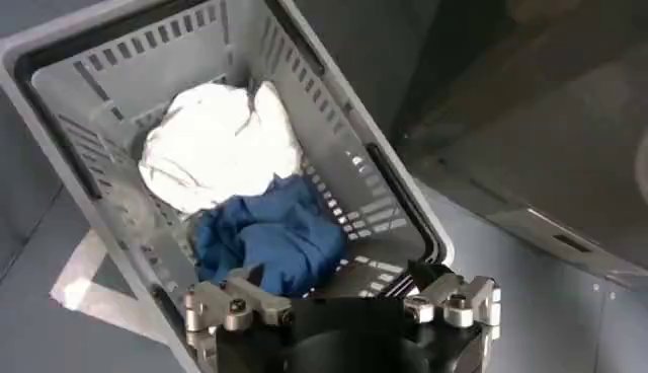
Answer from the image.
How far off is the spot at column 23, row 231 from whoever took this picture? The spot at column 23, row 231 appears at a camera distance of 36.5 centimeters.
What's the depth to the spot at column 156, row 168? The estimated depth of the spot at column 156, row 168 from the camera is 37.8 centimeters.
Along the viewing direction, how far away is the spot at column 71, row 356? Along the camera's viewing axis, the spot at column 71, row 356 is 35.4 centimeters out.
What is the distance between the camera and the spot at column 106, row 339? The camera is separated from the spot at column 106, row 339 by 36.3 centimeters.
